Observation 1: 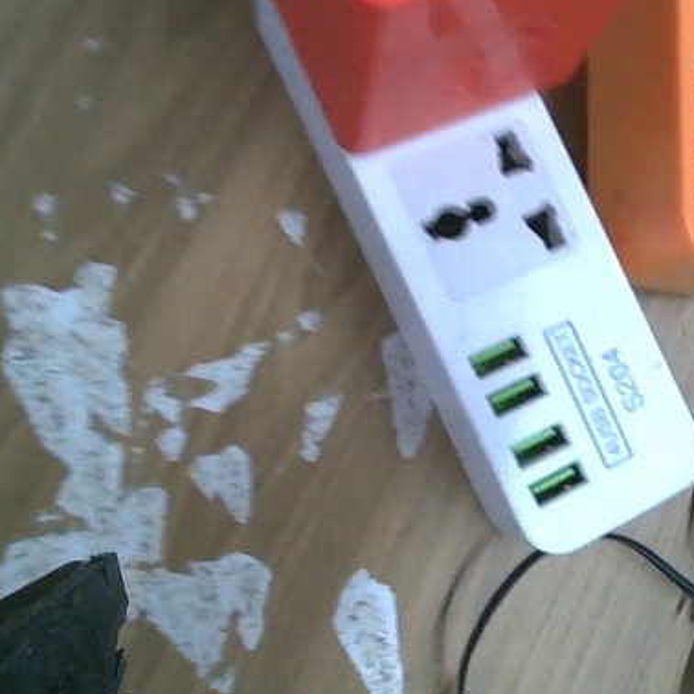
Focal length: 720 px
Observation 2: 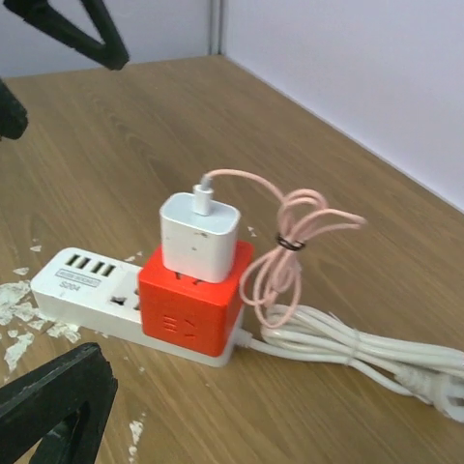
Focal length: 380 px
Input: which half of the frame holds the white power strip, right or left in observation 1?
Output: Right
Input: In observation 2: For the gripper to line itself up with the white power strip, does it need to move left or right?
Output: Left
